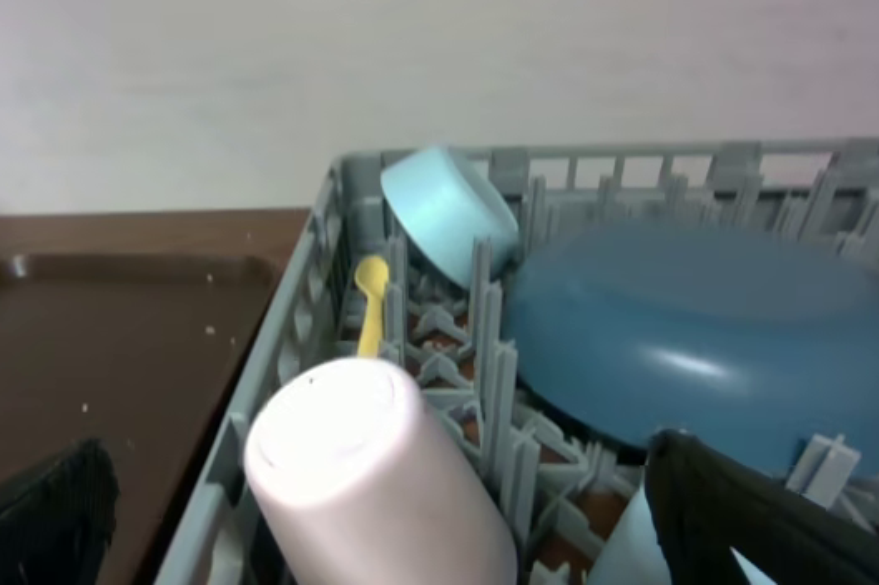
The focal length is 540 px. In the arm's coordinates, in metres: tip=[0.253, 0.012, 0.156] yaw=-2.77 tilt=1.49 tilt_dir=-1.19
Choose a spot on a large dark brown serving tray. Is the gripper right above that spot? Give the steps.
Large dark brown serving tray: pixel (25, 346)
Where the gripper would land: below the picture
Error right in the picture ≈ -0.282 m
Error up in the picture ≈ 0.270 m
Picture right, in the arm's axes = (cos(yaw), sin(yaw)) = (cos(-2.77), sin(-2.77)) = (-0.932, -0.363)
Picture up, in the arm's axes = (-sin(yaw), cos(yaw)) = (0.363, -0.932)
Move = error right * picture right + error up * picture up = -0.282 * (-0.932, -0.363) + 0.270 * (0.363, -0.932) = (0.361, -0.149) m
Goal = tip + move = (0.253, 0.012) + (0.361, -0.149) = (0.614, -0.137) m
Distance to move = sqrt(0.361^2 + (-0.149)^2) = 0.391 m
Lined up (within 0.02 m)? 0.391 >= 0.02, so no
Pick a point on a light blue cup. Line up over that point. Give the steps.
Light blue cup: pixel (449, 211)
Where the gripper would land: below the picture
Error right in the picture ≈ 0.046 m
Error up in the picture ≈ 0.263 m
Picture right, in the arm's axes = (cos(yaw), sin(yaw)) = (cos(-2.77), sin(-2.77)) = (-0.932, -0.363)
Picture up, in the arm's axes = (-sin(yaw), cos(yaw)) = (0.363, -0.932)
Move = error right * picture right + error up * picture up = 0.046 * (-0.932, -0.363) + 0.263 * (0.363, -0.932) = (0.053, -0.262) m
Goal = tip + move = (0.253, 0.012) + (0.053, -0.262) = (0.306, -0.250) m
Distance to move = sqrt(0.053^2 + (-0.262)^2) = 0.267 m
Lined up to begin with (within 0.02 m)? 0.267 >= 0.02, so no
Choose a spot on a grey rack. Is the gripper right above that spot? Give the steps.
Grey rack: pixel (308, 271)
Where the gripper would land: below the picture
Error right in the picture ≈ -0.042 m
Error up in the picture ≈ 0.211 m
Picture right, in the arm's axes = (cos(yaw), sin(yaw)) = (cos(-2.77), sin(-2.77)) = (-0.932, -0.363)
Picture up, in the arm's axes = (-sin(yaw), cos(yaw)) = (0.363, -0.932)
Move = error right * picture right + error up * picture up = -0.042 * (-0.932, -0.363) + 0.211 * (0.363, -0.932) = (0.116, -0.181) m
Goal = tip + move = (0.253, 0.012) + (0.116, -0.181) = (0.369, -0.169) m
Distance to move = sqrt(0.116^2 + (-0.181)^2) = 0.215 m
Lined up (within 0.02 m)? 0.215 >= 0.02, so no
